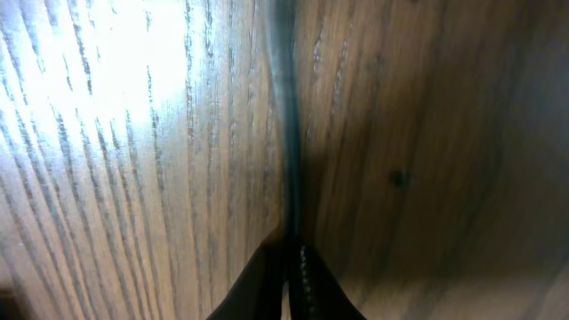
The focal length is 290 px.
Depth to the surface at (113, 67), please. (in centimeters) About 6.9 centimeters
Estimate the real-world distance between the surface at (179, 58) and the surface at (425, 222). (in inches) About 3.4 inches
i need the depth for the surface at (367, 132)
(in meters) About 0.079 meters
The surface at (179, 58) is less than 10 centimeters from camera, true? Yes
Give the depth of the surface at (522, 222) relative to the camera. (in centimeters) About 9.5 centimeters
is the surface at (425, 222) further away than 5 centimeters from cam Yes
